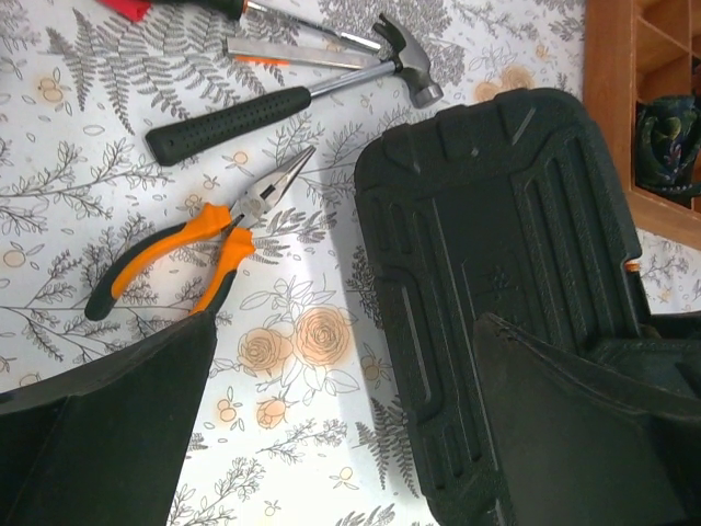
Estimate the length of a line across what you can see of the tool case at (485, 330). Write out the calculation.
True size ≈ 14.0 cm
Endpoints: (390, 352), (644, 294)
Apparent size = sqrt((644 - 390)^2 + (352 - 294)^2) = 261 px
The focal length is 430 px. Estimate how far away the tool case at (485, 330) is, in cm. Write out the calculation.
Distance from the camera = focal length * true size / apparent size = 430 * 14.0 / 261 = 23.1 cm
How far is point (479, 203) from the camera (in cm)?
23.5
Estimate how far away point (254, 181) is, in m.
0.275
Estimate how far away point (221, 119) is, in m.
0.257
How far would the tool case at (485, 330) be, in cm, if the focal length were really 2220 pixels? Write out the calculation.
Distance from the camera = focal length * true size / apparent size = 2220 * 14.0 / 261 = 119.1 cm
